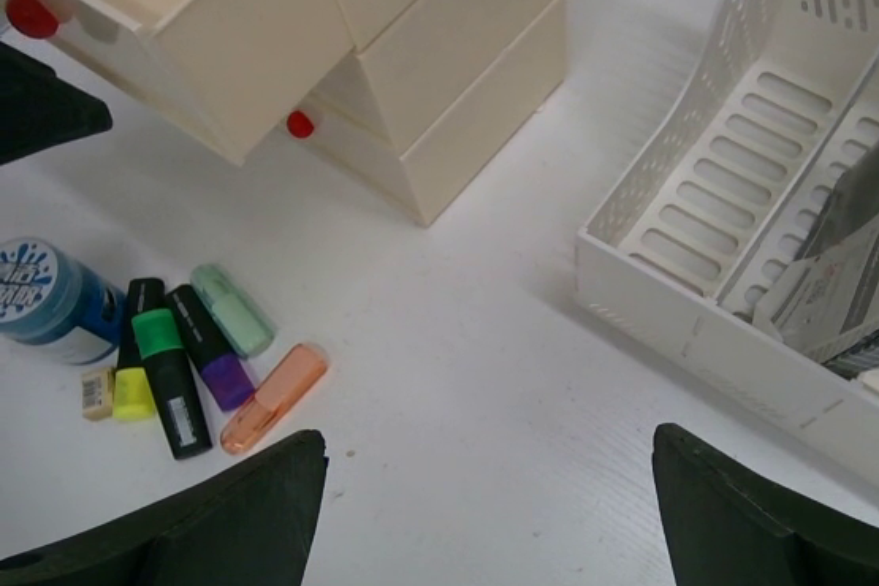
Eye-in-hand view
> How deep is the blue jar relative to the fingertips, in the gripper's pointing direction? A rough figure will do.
0.20 meters
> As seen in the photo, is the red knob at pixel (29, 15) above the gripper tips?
Yes
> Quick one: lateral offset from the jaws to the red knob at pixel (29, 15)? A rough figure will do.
Left by 0.21 meters
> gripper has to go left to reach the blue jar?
Yes
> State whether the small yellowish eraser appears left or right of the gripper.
Left
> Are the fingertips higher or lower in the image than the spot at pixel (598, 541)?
Higher
